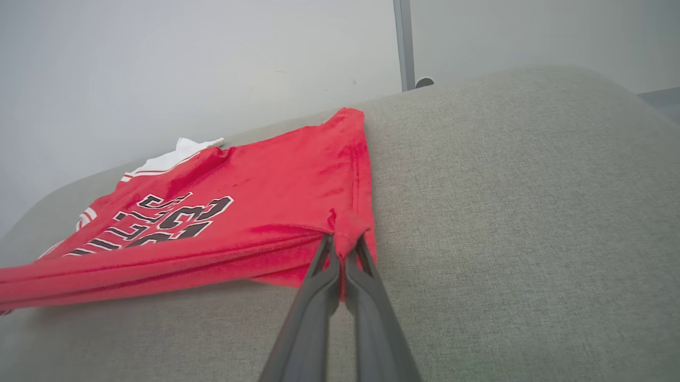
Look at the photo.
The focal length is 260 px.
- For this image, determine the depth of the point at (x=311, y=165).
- 29.6 centimeters.
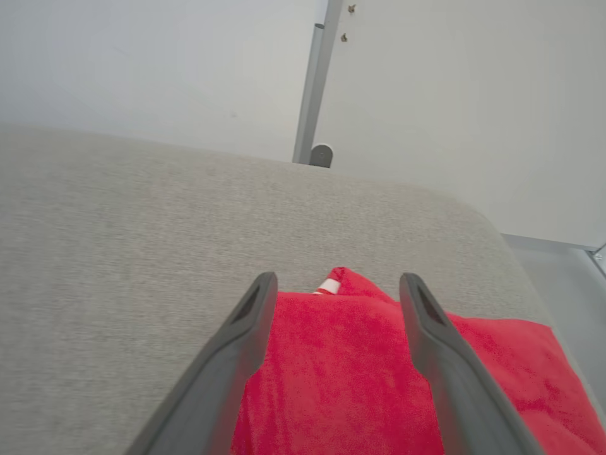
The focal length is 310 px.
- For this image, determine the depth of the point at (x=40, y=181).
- 26.6 centimeters.
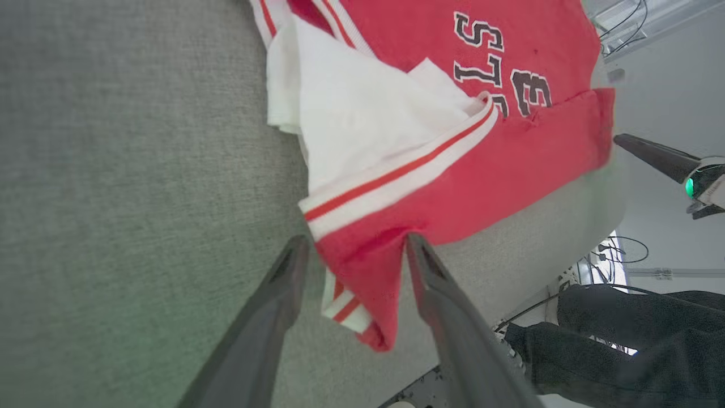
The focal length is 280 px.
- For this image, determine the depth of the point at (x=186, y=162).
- 10.3 centimeters.
